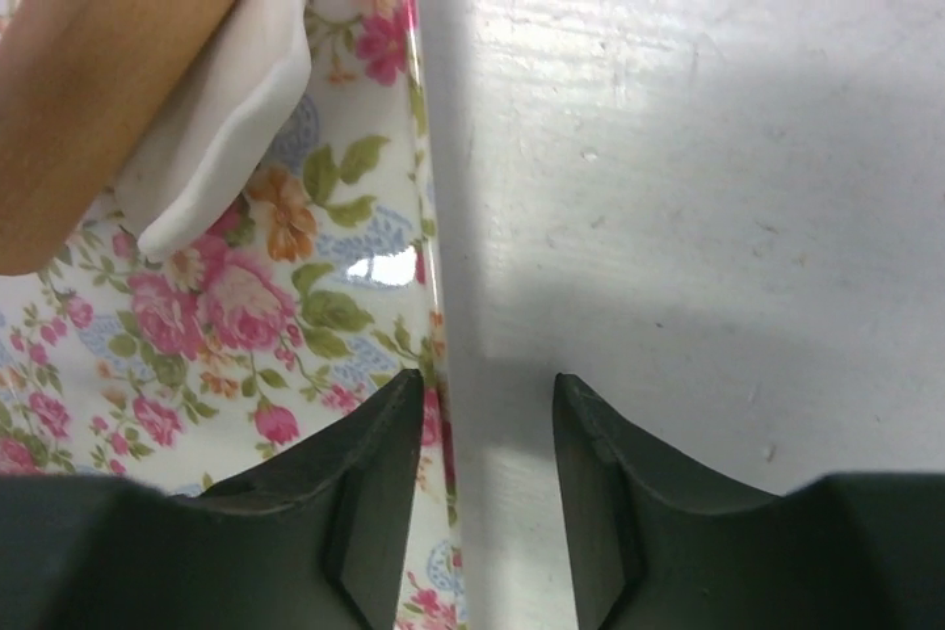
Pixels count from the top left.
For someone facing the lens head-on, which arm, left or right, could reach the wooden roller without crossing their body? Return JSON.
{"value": "right"}

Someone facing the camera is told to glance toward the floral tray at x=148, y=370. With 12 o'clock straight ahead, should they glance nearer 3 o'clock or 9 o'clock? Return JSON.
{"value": "3 o'clock"}

